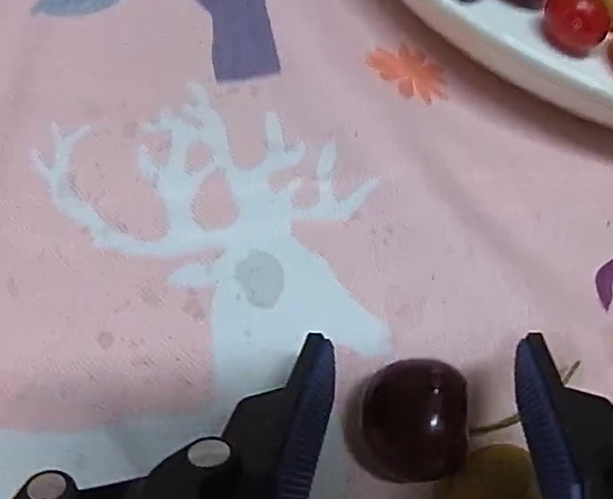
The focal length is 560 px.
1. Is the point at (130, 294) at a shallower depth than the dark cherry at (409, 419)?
no
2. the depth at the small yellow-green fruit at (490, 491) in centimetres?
11
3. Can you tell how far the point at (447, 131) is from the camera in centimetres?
18
